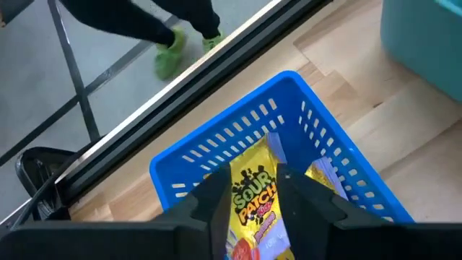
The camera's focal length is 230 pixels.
### I'm teleoperating. How do I nudge the gripper in its own frame to get to the blue basket at (289, 123)?
Options: right: 30 mm / up: 4 mm / forward: 63 mm | left: 30 mm / up: 4 mm / forward: 63 mm
right: 30 mm / up: 4 mm / forward: 63 mm

